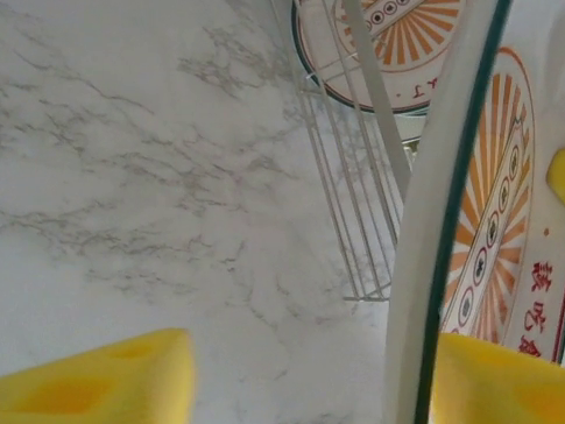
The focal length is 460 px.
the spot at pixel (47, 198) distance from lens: 24.0 cm
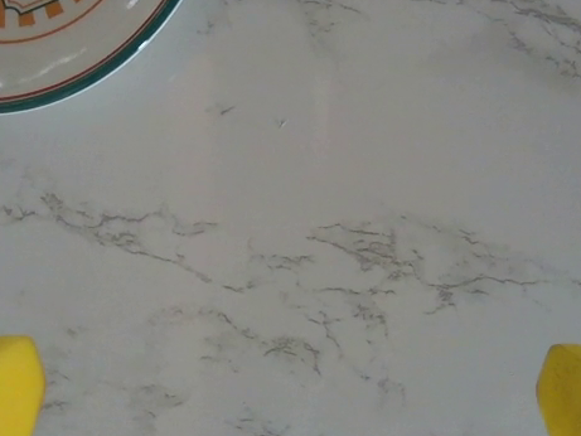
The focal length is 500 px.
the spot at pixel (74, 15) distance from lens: 21.4 cm
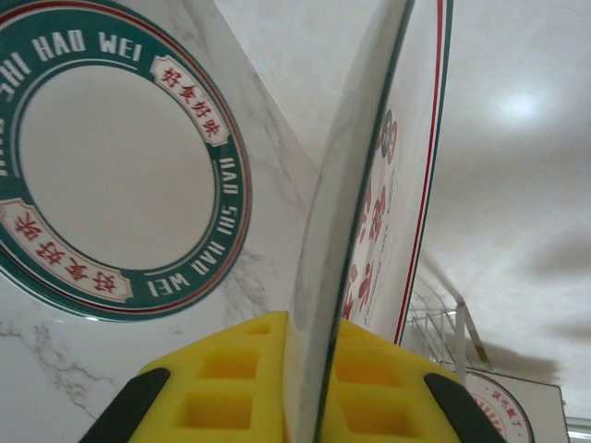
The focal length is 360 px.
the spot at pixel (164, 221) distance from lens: 23.7 cm
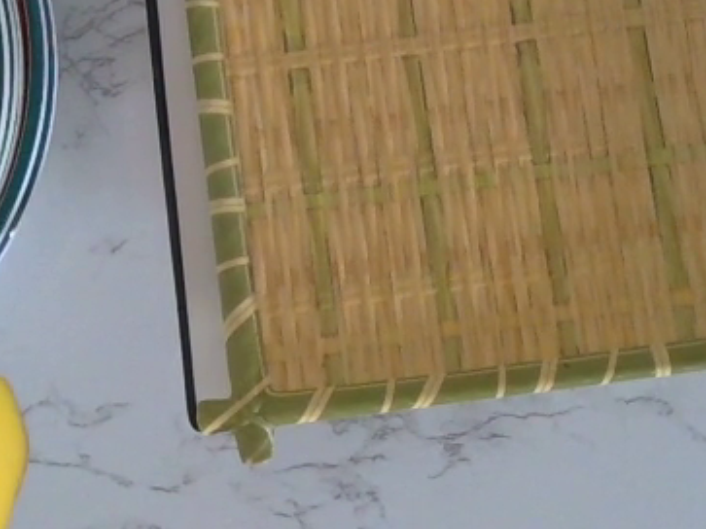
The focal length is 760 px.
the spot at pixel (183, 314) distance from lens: 22.8 cm
